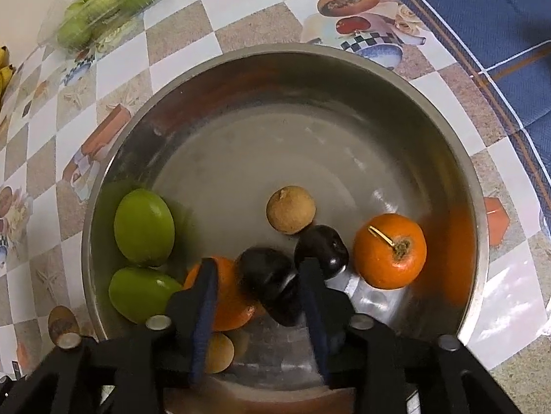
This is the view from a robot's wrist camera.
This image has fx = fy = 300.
distance from camera to the small brown fruit at (291, 208)? I need it in inches. Roughly is fine. Digits only.
6
Would you mind estimating how wide the small brown fruit at (291, 208) is? I need it in inches. Roughly is fine. Digits only.
1
I'd like the distance from the camera to the steel bowl at (251, 122). I need it in inches. Roughly is fine. Digits only.
8
